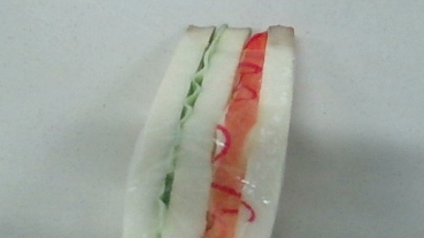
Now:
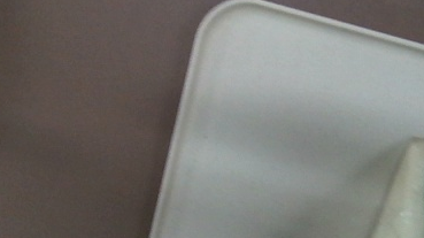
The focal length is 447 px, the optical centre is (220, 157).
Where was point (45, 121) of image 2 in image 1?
out of view
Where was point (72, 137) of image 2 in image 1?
out of view
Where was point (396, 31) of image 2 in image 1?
out of view
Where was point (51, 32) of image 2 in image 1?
out of view
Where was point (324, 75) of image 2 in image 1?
out of view
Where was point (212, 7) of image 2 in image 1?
out of view
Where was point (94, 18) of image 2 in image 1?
out of view
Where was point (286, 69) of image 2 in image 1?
out of view
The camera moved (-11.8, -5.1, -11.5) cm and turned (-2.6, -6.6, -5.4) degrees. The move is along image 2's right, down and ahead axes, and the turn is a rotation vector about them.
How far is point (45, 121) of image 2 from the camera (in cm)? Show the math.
In image 1: out of view, so can't triangulate
Depth ≈ 34.6 cm
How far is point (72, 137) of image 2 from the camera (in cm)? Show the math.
In image 1: out of view, so can't triangulate
Depth ≈ 34.7 cm
